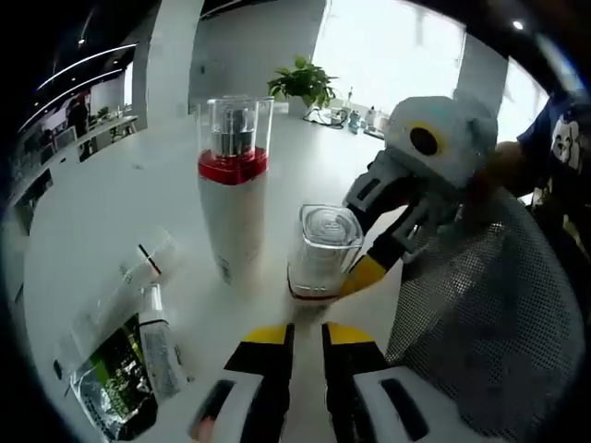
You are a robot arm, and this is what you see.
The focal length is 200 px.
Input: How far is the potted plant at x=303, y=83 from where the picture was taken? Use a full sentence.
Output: The camera sees the potted plant at x=303, y=83 at a depth of 31.5 inches.
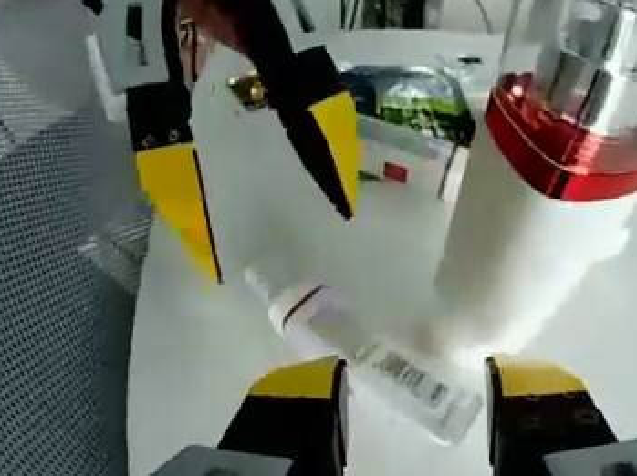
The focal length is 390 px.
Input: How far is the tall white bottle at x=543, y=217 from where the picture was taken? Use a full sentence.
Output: The camera sees the tall white bottle at x=543, y=217 at a depth of 2.7 inches.
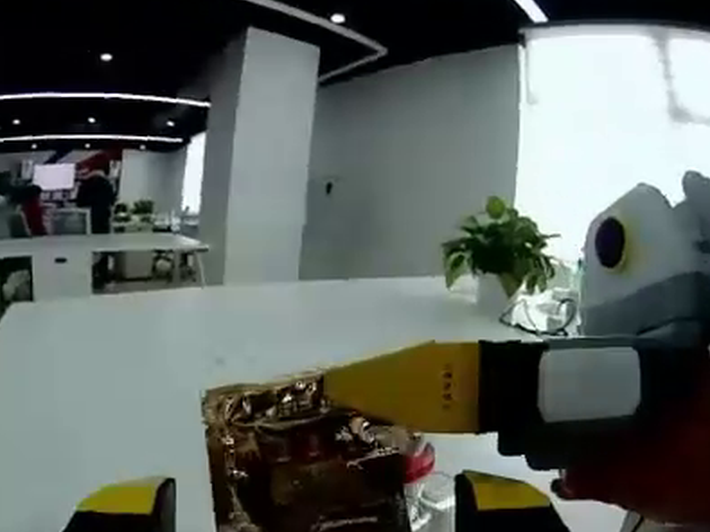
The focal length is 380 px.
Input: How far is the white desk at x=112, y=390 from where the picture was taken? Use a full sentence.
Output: The camera sees the white desk at x=112, y=390 at a depth of 17.0 inches.
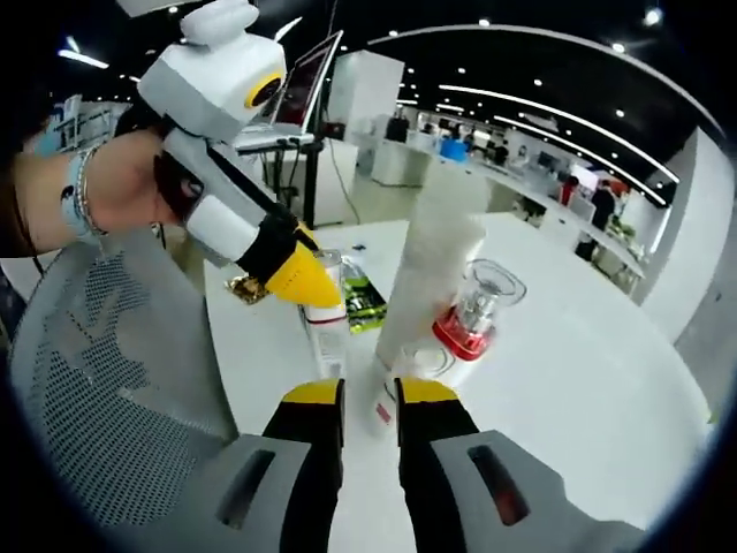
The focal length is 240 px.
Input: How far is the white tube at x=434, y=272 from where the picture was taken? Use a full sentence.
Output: The camera sees the white tube at x=434, y=272 at a depth of 6.1 inches.
